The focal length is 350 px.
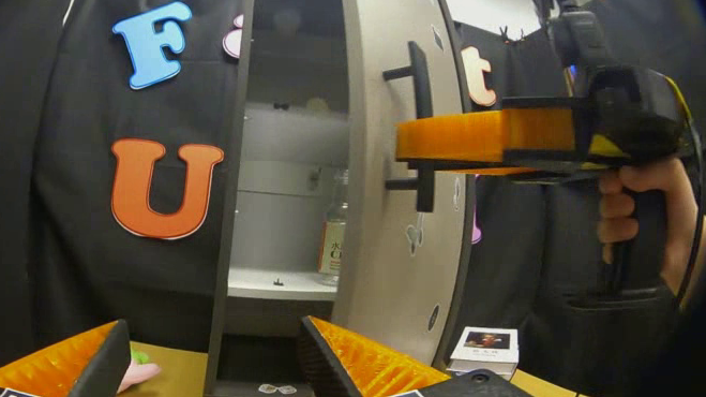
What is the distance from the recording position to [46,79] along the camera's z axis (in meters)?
0.605

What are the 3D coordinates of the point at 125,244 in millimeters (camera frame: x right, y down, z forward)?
(-565, 147, 728)

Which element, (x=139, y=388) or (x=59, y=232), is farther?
(x=59, y=232)

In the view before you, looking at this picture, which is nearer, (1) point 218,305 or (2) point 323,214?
(1) point 218,305

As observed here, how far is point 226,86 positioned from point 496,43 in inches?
42.62

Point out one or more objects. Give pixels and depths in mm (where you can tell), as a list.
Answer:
- clear bottle (334, 230)
- small white box (485, 350): 646 mm
- grey cabinet (400, 13)

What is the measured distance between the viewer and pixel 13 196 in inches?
21.42

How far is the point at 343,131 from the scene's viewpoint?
2.480ft

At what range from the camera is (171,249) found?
30.03 inches

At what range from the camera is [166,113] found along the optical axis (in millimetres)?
799

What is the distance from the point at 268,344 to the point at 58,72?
1.002 meters

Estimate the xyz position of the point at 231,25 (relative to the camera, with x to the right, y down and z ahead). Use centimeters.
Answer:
(-33.1, -60.6, 88.1)

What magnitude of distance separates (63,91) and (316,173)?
0.761 metres

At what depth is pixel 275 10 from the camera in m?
0.590

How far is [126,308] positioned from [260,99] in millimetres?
706

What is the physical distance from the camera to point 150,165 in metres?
0.764

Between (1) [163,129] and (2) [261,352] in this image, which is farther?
(1) [163,129]

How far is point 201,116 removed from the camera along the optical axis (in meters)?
0.827
